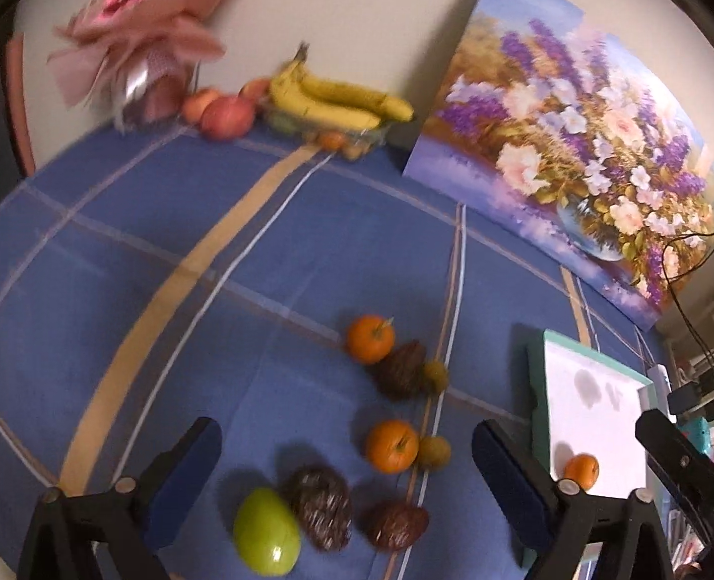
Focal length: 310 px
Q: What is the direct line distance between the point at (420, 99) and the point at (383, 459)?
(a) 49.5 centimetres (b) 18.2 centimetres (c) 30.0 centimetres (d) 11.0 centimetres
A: a
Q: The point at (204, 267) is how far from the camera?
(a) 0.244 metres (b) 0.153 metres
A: a
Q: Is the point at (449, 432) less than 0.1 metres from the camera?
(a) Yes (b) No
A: b
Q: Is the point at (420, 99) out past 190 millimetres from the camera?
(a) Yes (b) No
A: a
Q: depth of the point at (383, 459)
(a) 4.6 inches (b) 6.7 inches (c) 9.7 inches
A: b
